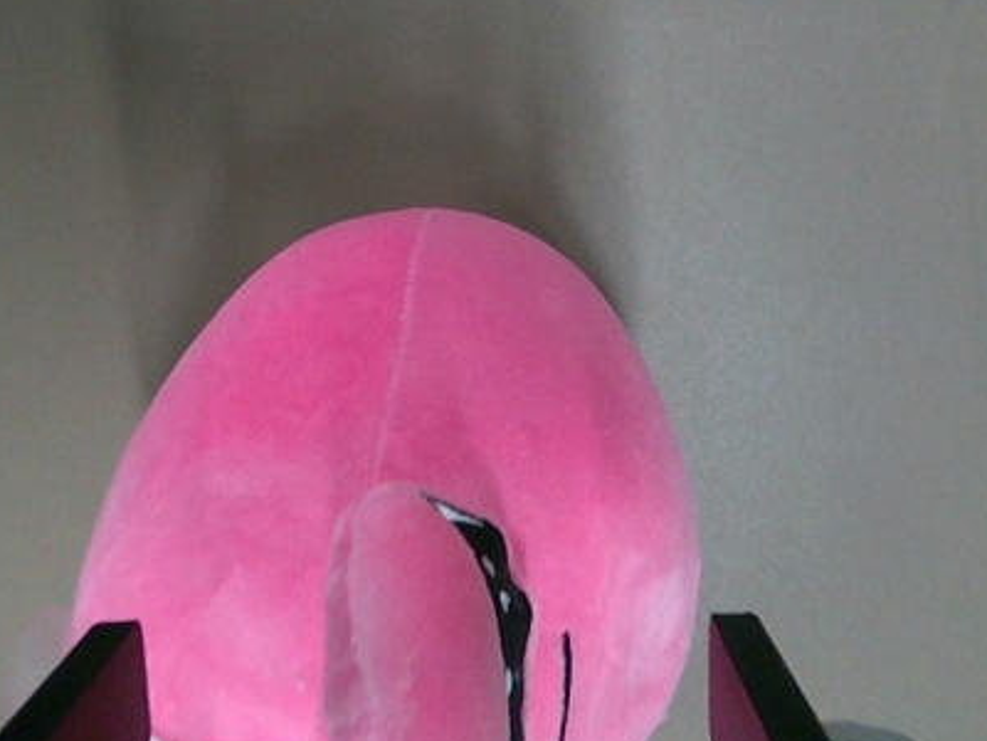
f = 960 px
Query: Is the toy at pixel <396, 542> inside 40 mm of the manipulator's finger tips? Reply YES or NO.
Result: YES
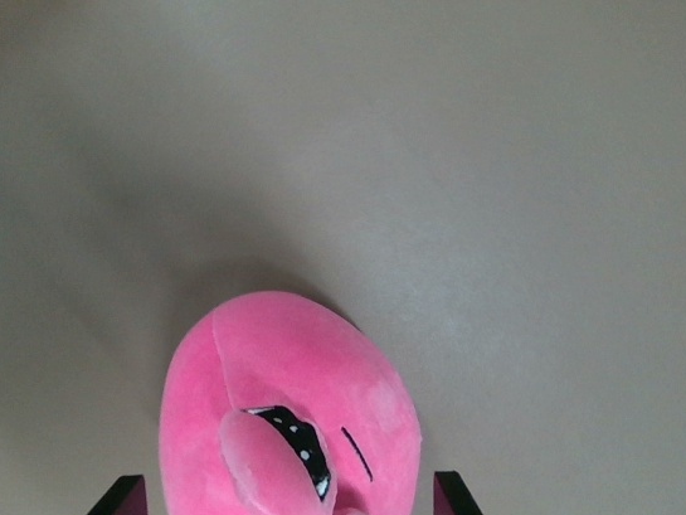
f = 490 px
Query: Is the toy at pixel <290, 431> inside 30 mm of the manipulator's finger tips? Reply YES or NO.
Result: NO
